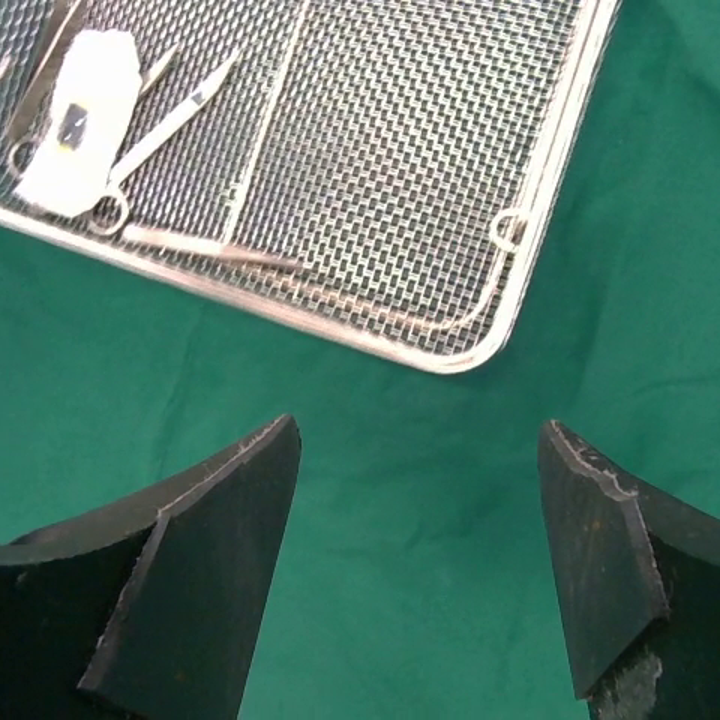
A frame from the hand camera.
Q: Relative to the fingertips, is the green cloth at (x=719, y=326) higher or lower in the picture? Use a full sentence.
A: In the picture, the green cloth at (x=719, y=326) appears higher than the fingertips.
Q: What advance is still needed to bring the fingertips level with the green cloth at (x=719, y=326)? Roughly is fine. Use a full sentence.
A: The remaining forward travel before the fingers are even with the green cloth is 113 mm.
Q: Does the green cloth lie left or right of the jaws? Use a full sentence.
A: Relative to the end effector, the green cloth falls on the right.
